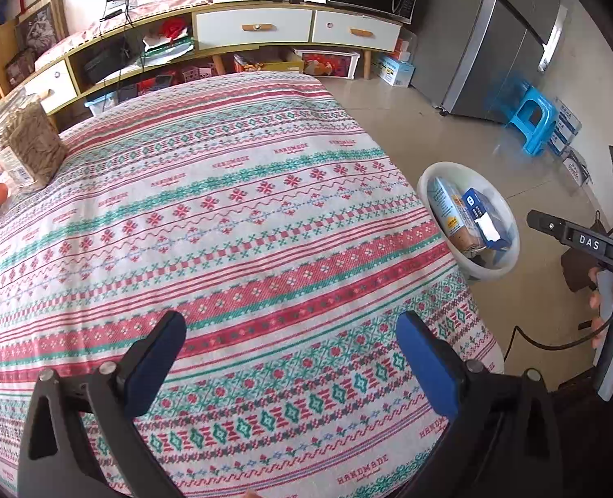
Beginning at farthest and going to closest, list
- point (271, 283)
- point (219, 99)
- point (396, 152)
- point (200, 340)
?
point (396, 152) → point (219, 99) → point (271, 283) → point (200, 340)

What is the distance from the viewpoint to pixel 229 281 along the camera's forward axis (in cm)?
18.6

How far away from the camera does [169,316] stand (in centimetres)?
9.4

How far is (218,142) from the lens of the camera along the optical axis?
0.857 feet

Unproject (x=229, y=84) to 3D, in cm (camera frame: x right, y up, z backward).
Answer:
(-12.1, 26.6, -33.1)

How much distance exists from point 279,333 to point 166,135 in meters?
0.273

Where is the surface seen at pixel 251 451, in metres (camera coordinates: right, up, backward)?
(-0.034, -0.138, -0.126)

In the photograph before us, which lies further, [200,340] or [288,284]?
[288,284]

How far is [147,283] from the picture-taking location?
17.5cm

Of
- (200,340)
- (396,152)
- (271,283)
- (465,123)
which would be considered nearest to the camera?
(200,340)

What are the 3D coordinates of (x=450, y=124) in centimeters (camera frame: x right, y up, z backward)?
(74.6, 62.2, -102.1)

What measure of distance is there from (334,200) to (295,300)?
0.343 ft

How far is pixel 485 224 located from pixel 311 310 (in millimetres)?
264

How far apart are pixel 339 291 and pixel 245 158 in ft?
0.556

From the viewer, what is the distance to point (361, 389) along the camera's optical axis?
0.519ft

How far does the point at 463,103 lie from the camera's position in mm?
954

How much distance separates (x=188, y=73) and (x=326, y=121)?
36.69 inches

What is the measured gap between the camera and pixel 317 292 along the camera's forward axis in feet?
0.630

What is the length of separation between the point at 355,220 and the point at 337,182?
4.8 centimetres

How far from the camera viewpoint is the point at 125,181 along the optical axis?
220 mm

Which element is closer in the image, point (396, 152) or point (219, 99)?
point (219, 99)

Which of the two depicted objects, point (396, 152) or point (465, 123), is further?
point (465, 123)

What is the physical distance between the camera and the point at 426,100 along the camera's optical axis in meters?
1.119
